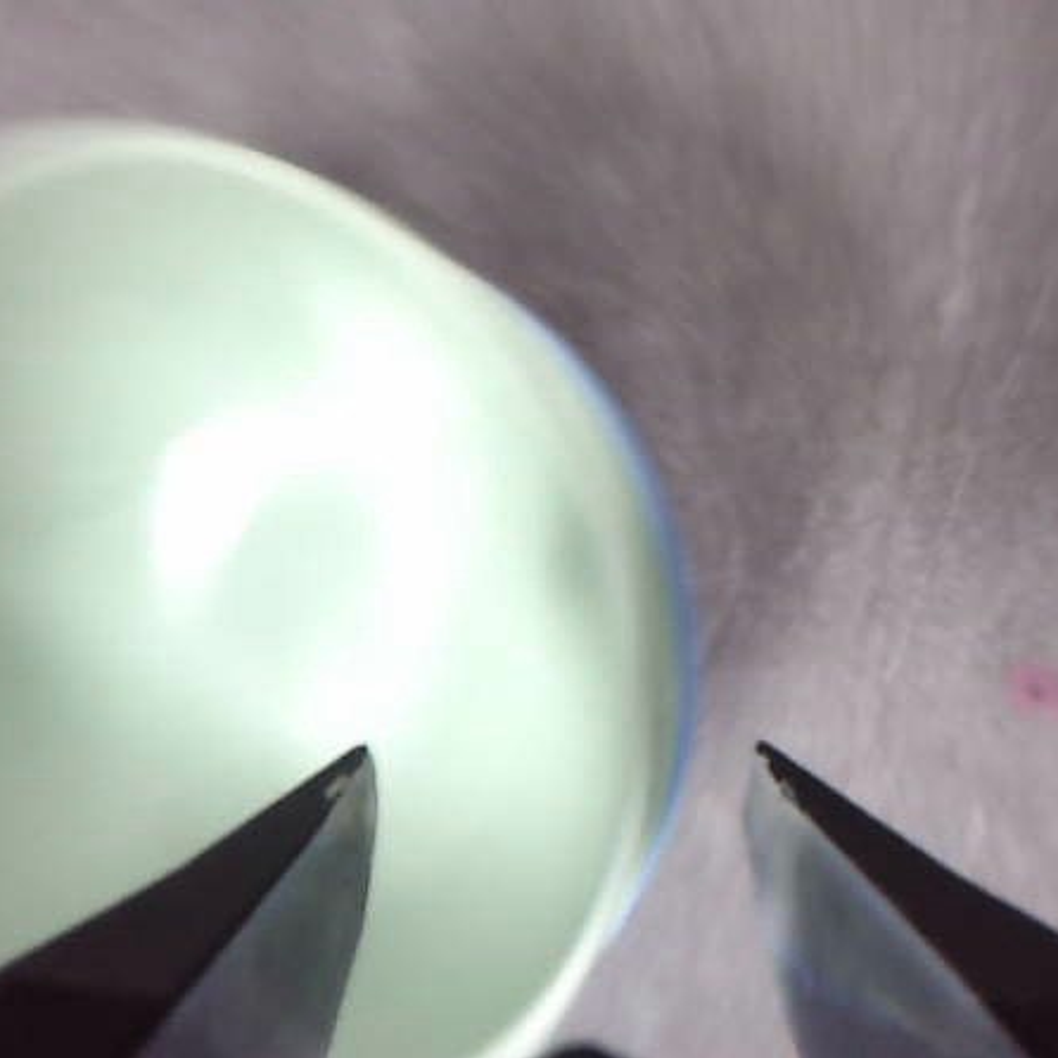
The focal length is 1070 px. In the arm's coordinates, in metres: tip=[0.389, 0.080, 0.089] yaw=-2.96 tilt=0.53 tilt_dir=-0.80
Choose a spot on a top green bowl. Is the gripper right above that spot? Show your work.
Top green bowl: at (190, 591)
Where the gripper would land: (627, 746)
Error right in the image ≈ -0.096 m
Error up in the image ≈ 0.025 m
Image right, in the arm's axes = (cos(yaw), sin(yaw)) = (cos(-2.96), sin(-2.96)) = (-0.984, -0.181)
Image up, in the arm's axes = (-sin(yaw), cos(yaw)) = (0.181, -0.984)
Move = error right × image right + error up × image up = -0.096 × (-0.984, -0.181) + 0.025 × (0.181, -0.984) = (0.099, -0.007) m
Goal = tip + move = (0.389, 0.080) + (0.099, -0.007) = (0.488, 0.073) m
Length of the move = √(0.099² + (-0.007)²) = 0.099 m
Lined up (within 0.02 m)? 0.099 ≥ 0.02, so no
